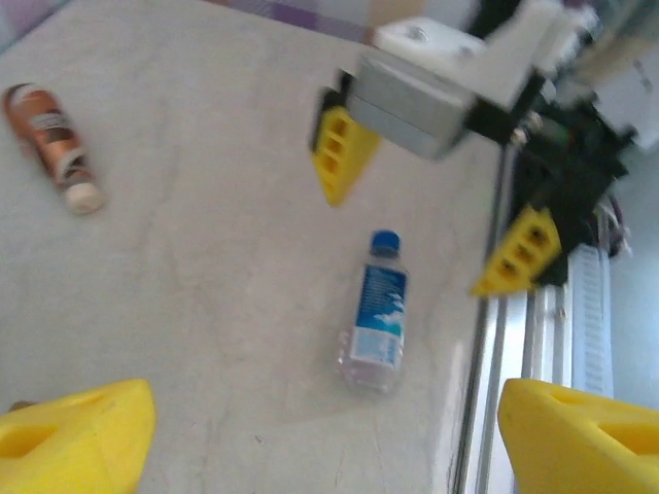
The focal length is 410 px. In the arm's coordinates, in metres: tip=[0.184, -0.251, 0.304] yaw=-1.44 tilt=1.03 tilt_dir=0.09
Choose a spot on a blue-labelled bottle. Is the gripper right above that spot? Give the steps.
Blue-labelled bottle: at (376, 324)
Spot straight below the gripper: (300, 479)
Offset right in the picture ≈ 0.060 m
Offset up in the picture ≈ 0.114 m
Picture right, in the arm's axes = (cos(yaw), sin(yaw)) = (cos(-1.44), sin(-1.44)) = (0.130, -0.991)
Picture up, in the arm's axes = (-sin(yaw), cos(yaw)) = (0.991, 0.130)
Move = offset right × picture right + offset up × picture up = 0.060 × (0.130, -0.991) + 0.114 × (0.991, 0.130) = (0.121, -0.045) m
New position = tip + move = (0.184, -0.251) + (0.121, -0.045) = (0.305, -0.296) m
Length of the move = √(0.121² + (-0.045)²) = 0.129 m
Lined up (within 0.02 m)? 0.129 ≥ 0.02, so no
